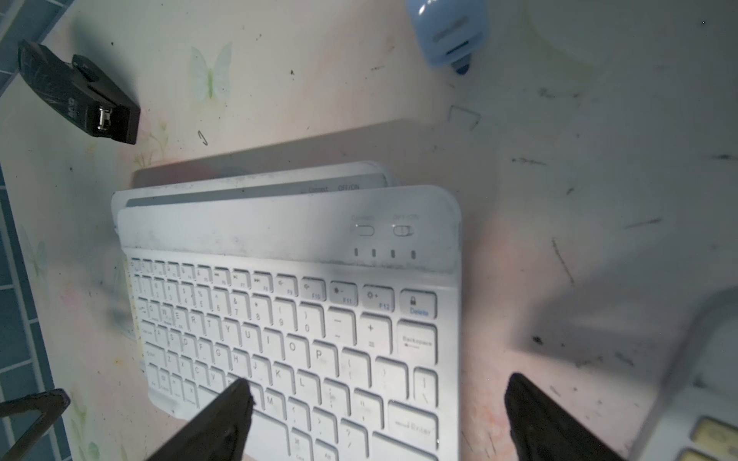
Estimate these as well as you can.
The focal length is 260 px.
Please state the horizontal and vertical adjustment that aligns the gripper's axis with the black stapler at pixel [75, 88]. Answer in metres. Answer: Left by 0.218 metres; up by 0.095 metres.
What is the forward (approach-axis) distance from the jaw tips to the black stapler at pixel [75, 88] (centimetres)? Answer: 15.0 centimetres.
